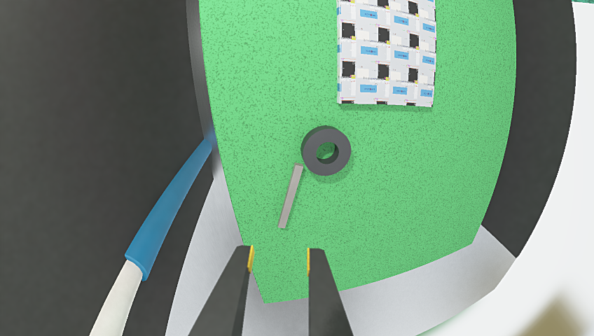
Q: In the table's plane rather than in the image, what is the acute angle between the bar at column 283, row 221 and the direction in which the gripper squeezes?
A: 76°
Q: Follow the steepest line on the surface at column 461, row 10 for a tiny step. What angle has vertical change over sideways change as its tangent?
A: 0°
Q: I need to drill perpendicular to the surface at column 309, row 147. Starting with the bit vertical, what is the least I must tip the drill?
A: 1°
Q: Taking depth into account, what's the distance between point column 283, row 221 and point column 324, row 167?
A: 112 mm
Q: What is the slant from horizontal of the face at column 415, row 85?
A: 0°
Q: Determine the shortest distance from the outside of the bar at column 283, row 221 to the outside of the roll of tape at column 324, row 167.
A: 4 mm
